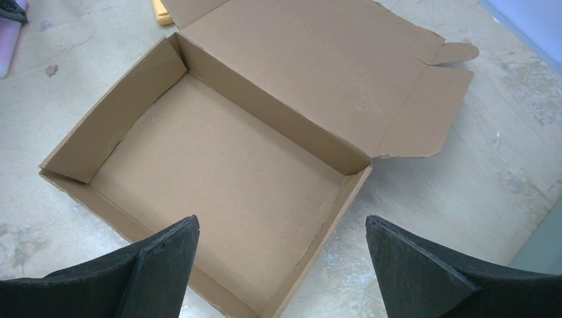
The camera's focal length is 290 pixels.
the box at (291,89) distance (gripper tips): 19.1 cm.
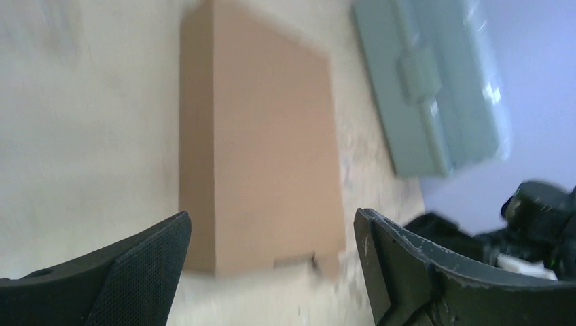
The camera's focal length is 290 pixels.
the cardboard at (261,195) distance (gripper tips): 12.3 cm.
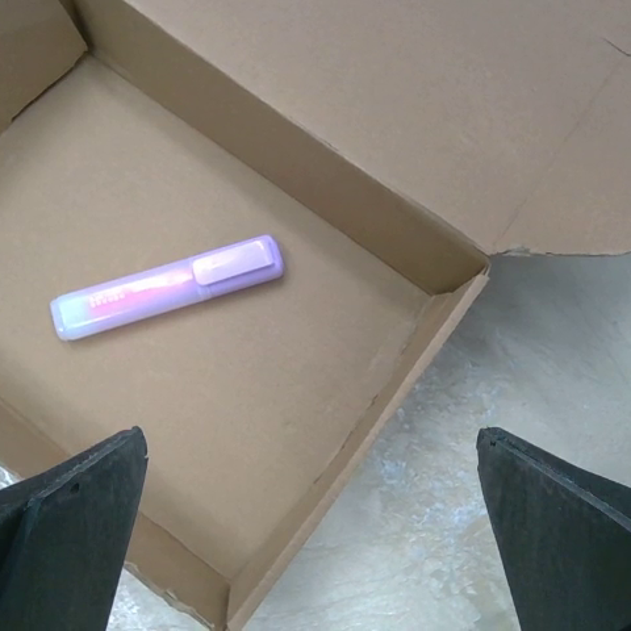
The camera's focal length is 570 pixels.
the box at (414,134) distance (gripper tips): 17.4 cm.
